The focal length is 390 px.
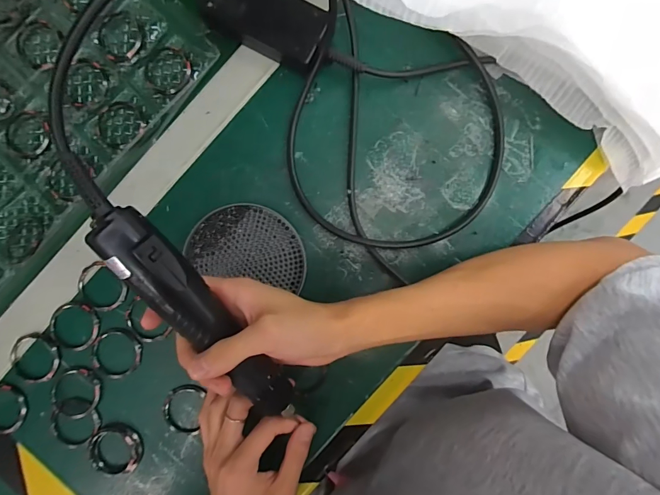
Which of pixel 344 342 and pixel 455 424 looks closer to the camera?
pixel 344 342

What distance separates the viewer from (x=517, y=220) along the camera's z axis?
379 millimetres

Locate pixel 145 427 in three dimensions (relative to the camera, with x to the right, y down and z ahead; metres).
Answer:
(-0.181, 0.177, 0.373)

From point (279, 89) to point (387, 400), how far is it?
31.9 cm

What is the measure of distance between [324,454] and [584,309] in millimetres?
261

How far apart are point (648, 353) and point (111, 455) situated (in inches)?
17.83

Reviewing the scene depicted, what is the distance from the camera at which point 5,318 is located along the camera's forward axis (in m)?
0.376

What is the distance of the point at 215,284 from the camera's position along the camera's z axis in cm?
28.8

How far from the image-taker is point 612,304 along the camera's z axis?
0.921ft

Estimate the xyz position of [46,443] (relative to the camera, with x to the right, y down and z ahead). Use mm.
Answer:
(-279, 193, 371)

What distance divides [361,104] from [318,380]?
26.9 centimetres

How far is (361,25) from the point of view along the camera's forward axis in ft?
1.354

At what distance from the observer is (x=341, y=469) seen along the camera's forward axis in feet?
1.622

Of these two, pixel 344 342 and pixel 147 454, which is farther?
pixel 147 454

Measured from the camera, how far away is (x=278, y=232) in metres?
0.367

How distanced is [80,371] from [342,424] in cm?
26.2

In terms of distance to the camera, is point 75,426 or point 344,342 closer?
point 344,342

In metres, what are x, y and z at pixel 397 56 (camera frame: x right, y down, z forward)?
(0.074, -0.210, 0.428)

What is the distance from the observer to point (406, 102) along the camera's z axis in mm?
374

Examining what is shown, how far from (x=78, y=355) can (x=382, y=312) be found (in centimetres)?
30.4

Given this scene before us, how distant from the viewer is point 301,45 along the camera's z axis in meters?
0.376
